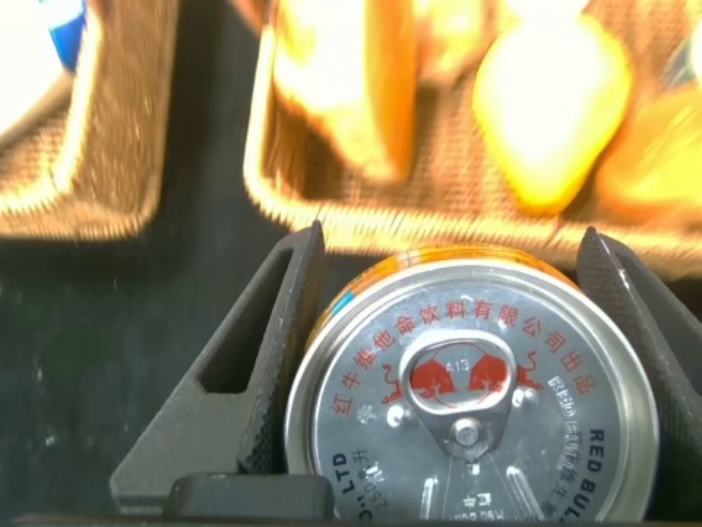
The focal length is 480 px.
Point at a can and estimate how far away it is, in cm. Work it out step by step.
Location: (511, 436)
Edge pixels: (294, 383), (648, 383)
Size in pixels = 648 - 294 = 354 px
True size: about 6.1 cm
Distance = focal length * true size / size in pixels = 480 * 6.1 / 354 = 8.3 cm
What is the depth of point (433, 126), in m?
0.276
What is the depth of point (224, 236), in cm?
27.3
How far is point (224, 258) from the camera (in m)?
0.271
